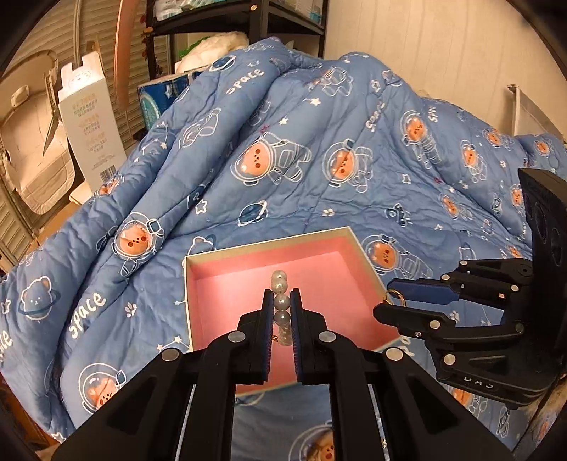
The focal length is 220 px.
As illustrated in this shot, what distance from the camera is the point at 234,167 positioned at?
29.1 cm

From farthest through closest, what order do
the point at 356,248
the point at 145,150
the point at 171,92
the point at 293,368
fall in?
the point at 171,92 → the point at 145,150 → the point at 356,248 → the point at 293,368

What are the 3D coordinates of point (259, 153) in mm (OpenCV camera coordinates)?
(-32, -118, 285)

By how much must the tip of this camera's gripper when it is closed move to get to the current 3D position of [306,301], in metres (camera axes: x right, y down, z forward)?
(0.027, 0.039, 0.117)

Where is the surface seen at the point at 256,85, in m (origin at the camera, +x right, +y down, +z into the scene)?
(-0.043, -0.245, 0.284)

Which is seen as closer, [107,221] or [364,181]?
[107,221]

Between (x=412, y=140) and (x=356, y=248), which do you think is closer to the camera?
(x=356, y=248)

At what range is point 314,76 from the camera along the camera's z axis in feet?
1.060

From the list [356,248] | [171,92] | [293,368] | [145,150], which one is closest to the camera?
[293,368]

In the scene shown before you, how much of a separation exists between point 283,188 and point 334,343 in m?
0.277

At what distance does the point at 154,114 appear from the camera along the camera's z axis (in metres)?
0.370

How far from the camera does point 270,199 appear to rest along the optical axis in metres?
0.332

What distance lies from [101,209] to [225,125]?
20.6 centimetres

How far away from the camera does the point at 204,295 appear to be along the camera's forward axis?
239 mm

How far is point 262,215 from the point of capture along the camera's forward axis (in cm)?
33.3

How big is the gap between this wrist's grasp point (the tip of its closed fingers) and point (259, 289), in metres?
0.127

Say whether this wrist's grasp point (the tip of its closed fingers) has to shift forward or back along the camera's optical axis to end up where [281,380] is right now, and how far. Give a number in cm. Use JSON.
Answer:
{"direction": "forward", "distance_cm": 5.4}

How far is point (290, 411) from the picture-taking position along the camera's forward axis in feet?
0.532

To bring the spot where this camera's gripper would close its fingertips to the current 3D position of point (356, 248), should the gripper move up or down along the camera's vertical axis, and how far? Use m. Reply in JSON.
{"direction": "up", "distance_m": 0.023}

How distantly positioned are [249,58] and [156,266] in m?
0.392

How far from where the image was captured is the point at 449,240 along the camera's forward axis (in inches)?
12.53

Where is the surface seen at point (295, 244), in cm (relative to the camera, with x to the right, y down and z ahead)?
(1.5, 0.7, 25.8)

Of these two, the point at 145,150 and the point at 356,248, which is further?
the point at 145,150

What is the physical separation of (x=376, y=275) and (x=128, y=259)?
29.3cm

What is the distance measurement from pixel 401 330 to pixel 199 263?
208 mm

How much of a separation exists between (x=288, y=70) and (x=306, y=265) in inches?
15.65

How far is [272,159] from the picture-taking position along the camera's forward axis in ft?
0.942
